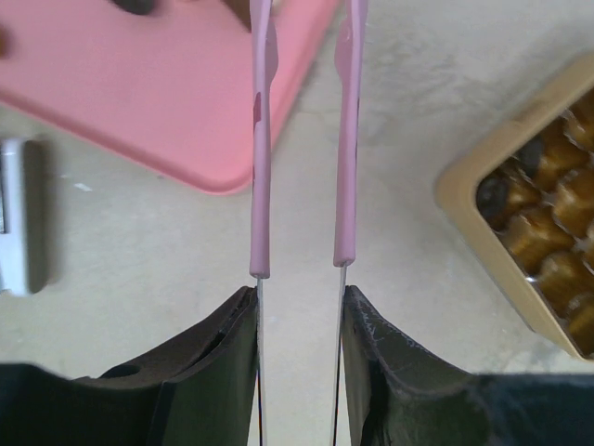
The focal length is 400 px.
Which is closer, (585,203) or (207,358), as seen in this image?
(207,358)

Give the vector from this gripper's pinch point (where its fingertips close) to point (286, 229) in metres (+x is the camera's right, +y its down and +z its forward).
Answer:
(-0.010, -0.021, 0.158)

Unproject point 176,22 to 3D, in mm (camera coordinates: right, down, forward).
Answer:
(-81, -135, 276)

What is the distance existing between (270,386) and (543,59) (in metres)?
0.341

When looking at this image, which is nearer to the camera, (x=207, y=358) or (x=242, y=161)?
(x=207, y=358)

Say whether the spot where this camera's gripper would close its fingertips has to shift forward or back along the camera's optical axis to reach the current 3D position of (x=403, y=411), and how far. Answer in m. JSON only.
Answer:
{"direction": "back", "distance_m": 0.103}

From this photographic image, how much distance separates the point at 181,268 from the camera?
30.4 cm

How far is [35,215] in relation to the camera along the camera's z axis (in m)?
0.275

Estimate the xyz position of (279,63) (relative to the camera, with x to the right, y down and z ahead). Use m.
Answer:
(-0.012, -0.113, 0.284)

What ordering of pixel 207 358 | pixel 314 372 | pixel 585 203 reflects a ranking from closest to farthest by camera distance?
1. pixel 207 358
2. pixel 585 203
3. pixel 314 372

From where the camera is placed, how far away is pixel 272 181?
0.983 feet

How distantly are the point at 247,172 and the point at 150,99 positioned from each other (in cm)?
8.2

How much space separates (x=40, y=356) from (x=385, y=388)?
32.7 cm

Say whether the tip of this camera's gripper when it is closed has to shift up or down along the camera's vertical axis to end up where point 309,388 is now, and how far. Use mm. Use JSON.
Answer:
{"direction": "down", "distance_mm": 110}

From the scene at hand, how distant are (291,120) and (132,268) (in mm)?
160

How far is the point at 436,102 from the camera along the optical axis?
0.301 metres

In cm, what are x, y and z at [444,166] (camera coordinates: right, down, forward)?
(11.7, -4.4, 30.9)

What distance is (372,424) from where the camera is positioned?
68mm

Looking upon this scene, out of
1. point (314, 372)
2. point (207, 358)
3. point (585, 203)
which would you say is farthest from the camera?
point (314, 372)

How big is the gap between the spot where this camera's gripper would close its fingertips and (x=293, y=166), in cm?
16.6

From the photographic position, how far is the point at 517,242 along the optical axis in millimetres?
289

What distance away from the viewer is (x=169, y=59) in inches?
10.98

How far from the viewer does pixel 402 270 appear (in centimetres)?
31.9

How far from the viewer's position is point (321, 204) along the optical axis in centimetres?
30.5

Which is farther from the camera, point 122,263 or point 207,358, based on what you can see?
point 122,263

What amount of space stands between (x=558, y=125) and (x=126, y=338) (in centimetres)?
34.9

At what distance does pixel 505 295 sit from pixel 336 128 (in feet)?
0.661
